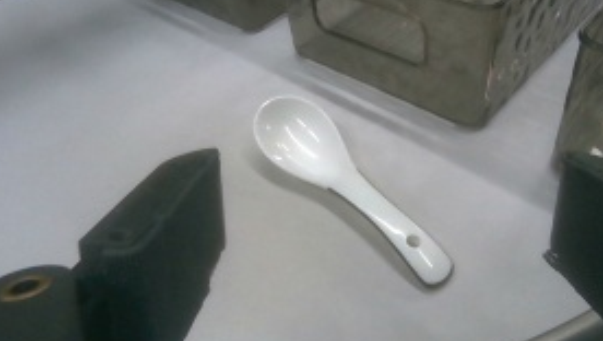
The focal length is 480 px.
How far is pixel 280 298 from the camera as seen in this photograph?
20.9 cm

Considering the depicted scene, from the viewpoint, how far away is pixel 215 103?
0.315 metres

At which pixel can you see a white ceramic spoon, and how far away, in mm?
(341,178), 243 mm

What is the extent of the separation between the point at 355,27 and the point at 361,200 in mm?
116

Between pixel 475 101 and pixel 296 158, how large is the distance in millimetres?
100

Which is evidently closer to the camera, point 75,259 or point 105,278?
point 105,278

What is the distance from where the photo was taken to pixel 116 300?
2.70 inches

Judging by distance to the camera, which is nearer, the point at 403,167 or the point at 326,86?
the point at 403,167

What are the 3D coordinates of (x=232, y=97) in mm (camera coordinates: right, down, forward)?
(-45, -49, 317)

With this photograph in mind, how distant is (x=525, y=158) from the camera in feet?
0.784

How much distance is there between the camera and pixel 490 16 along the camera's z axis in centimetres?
20.5

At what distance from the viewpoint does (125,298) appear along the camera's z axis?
6.8 cm

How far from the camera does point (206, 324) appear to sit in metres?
0.207

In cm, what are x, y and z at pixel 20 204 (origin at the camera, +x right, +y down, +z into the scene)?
(-15.4, 1.8, 27.8)

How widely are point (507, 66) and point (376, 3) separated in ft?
0.257

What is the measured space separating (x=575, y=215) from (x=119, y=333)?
8.1 centimetres

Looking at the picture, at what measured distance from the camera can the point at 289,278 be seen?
21.5 centimetres

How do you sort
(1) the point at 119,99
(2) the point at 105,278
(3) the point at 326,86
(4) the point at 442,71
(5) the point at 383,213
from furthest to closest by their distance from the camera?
1. (1) the point at 119,99
2. (3) the point at 326,86
3. (4) the point at 442,71
4. (5) the point at 383,213
5. (2) the point at 105,278
